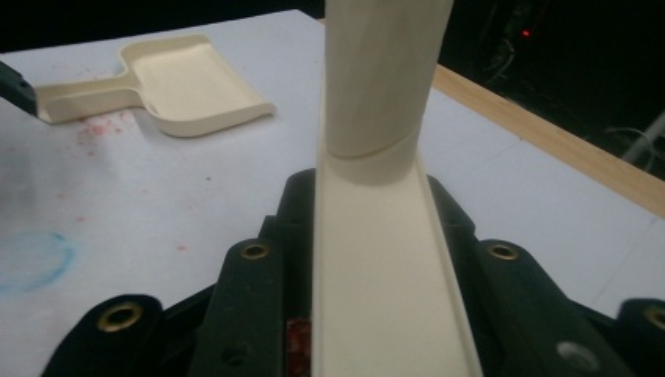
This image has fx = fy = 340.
Of point (16, 237) and point (432, 299), the lower depth value goes to point (432, 299).
Out of point (603, 38) and point (331, 267), closest to the camera is point (331, 267).
Depth-wise, point (523, 93) exceeds point (548, 165) by 1.413 meters.
From the lens, point (243, 117) is about 0.301 meters away.
As the crow flies, point (523, 93) to point (16, 237) is 1.976 meters.
